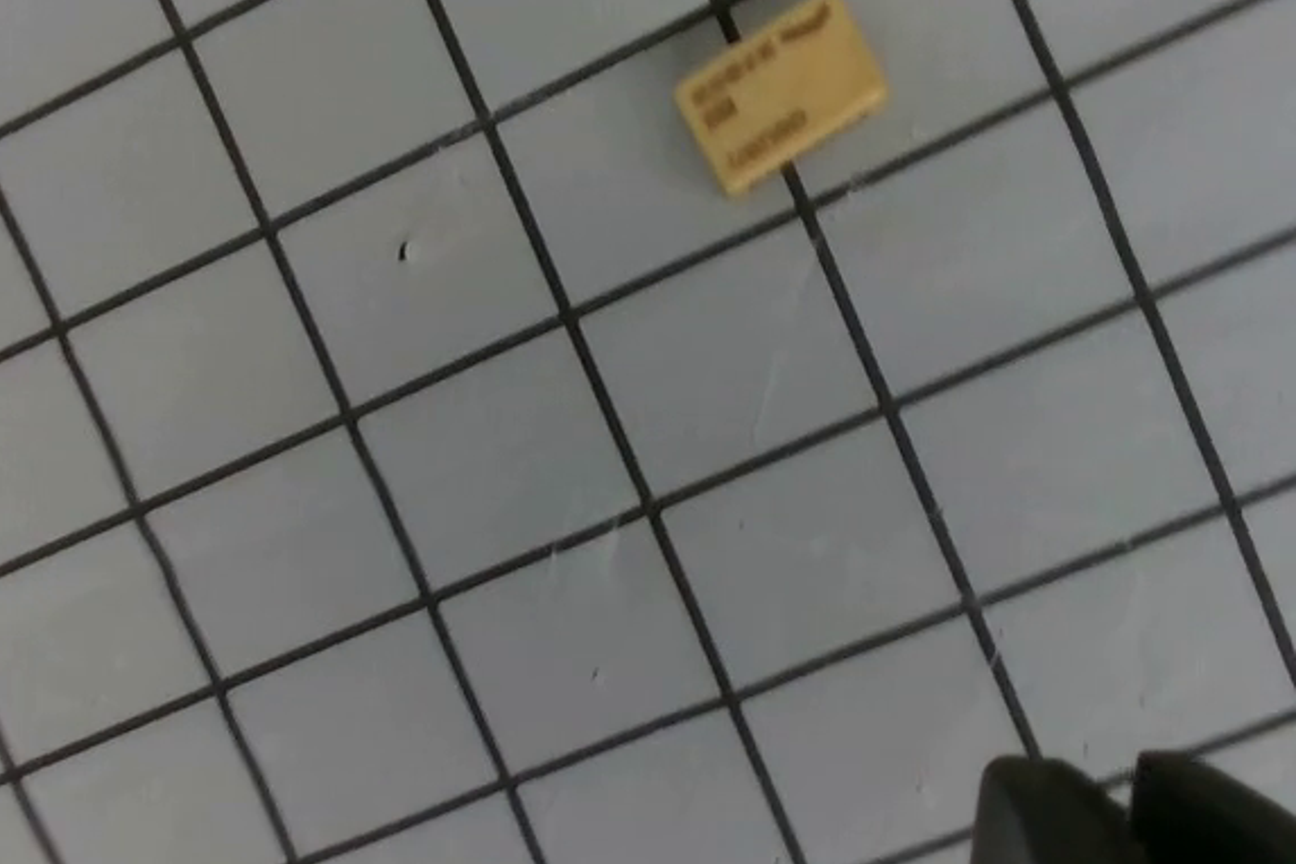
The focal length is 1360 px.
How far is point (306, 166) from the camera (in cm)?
28.8
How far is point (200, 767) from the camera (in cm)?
30.1
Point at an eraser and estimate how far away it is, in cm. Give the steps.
Position in the image: (781, 93)
Edges: (698, 143), (865, 39)
Apparent size = √((865 - 698)² + (143 - 39)²) = 197 px
Real size ≈ 3.6 cm
Distance from the camera = focal length × real size / apparent size = 1360 × 3.6 / 197 = 24.9 cm
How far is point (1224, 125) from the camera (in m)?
0.260
